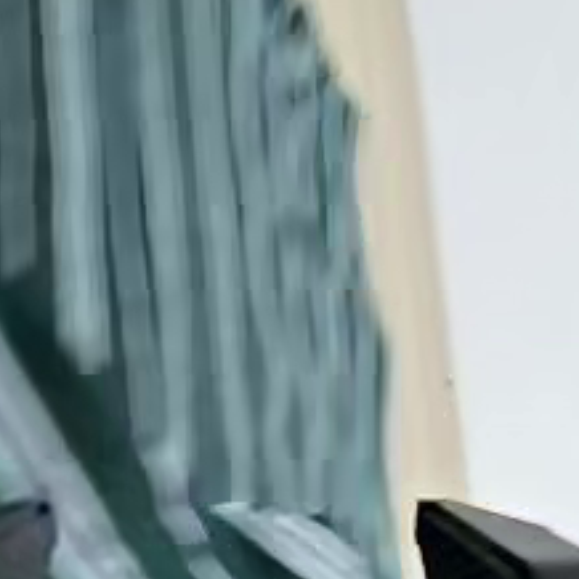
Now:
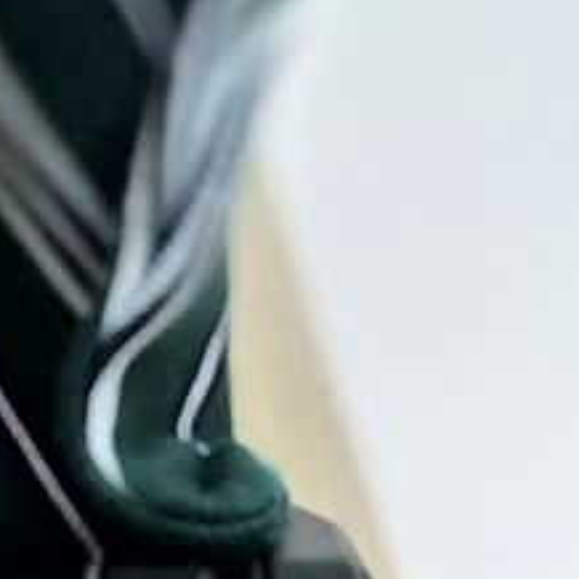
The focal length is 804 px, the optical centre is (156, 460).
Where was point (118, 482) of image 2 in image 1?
moved
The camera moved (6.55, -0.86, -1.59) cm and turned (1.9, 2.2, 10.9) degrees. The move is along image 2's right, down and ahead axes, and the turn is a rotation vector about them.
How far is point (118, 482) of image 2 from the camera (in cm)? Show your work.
Match in image 1: it moved, so can't triangulate
Depth ~ 7.8 cm
